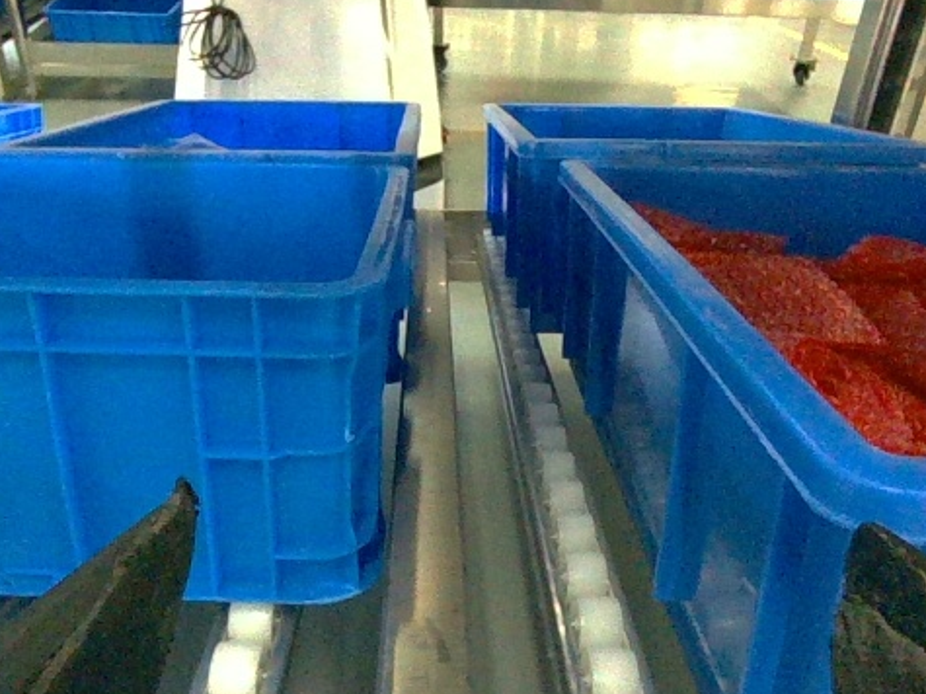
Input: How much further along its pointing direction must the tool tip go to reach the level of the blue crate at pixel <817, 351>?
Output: 0.297 metres
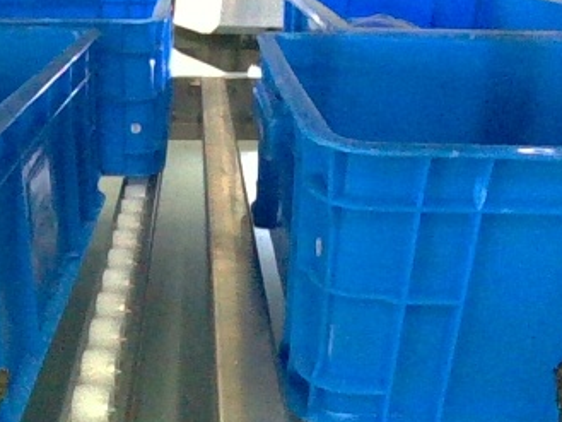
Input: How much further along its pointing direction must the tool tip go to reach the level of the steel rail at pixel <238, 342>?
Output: 0.228 metres
